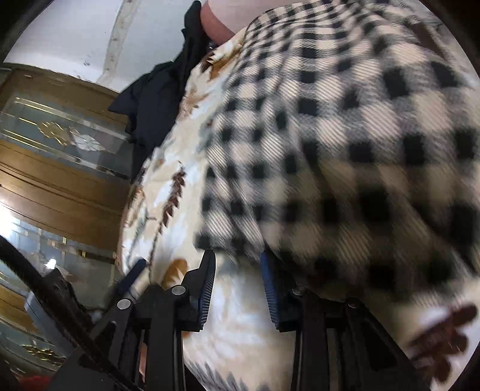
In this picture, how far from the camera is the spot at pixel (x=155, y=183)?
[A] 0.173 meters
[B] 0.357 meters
B
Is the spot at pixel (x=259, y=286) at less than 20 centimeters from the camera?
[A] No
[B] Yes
B
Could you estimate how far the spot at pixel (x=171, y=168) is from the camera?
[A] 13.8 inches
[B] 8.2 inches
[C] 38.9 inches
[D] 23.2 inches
A
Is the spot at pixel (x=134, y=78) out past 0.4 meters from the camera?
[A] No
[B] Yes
B
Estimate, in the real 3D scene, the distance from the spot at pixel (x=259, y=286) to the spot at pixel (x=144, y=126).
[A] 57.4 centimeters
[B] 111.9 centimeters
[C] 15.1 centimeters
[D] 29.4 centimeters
A
